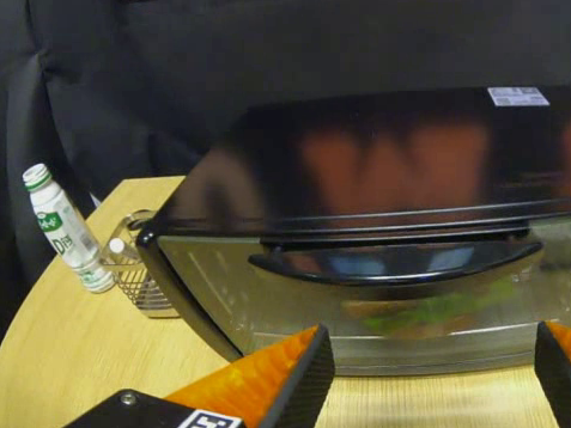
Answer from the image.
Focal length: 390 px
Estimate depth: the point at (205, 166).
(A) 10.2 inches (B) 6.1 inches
A

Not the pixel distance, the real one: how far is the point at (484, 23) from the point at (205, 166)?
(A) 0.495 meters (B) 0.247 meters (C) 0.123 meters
A

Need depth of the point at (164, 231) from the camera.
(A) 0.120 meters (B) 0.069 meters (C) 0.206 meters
C

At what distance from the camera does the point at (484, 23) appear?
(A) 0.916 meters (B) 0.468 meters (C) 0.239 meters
B

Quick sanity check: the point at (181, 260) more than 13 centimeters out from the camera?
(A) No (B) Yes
B

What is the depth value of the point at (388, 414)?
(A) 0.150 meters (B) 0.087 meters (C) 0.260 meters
C

